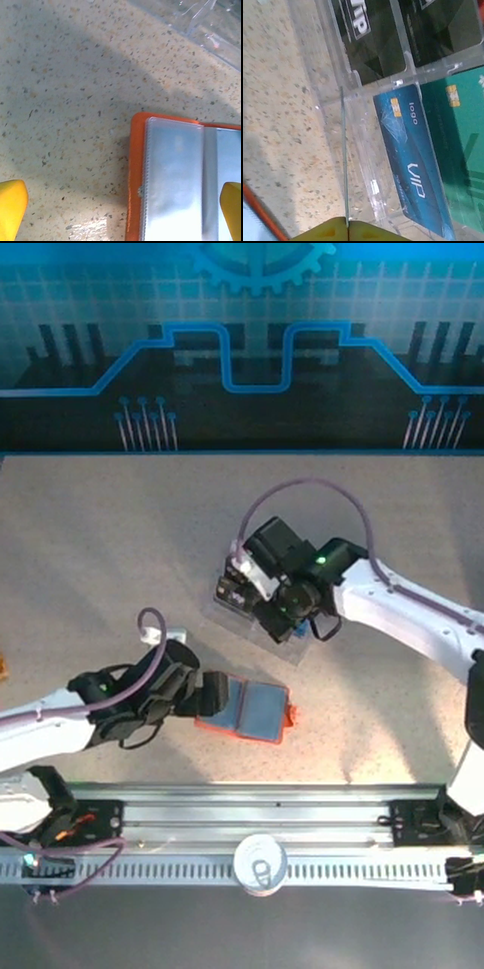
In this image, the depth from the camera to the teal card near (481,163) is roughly 0.138 meters.
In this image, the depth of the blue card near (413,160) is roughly 0.160 meters.
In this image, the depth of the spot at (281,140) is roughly 0.206 meters.
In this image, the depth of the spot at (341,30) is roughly 0.182 meters.
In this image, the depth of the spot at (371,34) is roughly 0.158 meters.
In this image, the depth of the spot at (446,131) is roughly 0.157 meters.
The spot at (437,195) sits 0.147 meters from the camera.
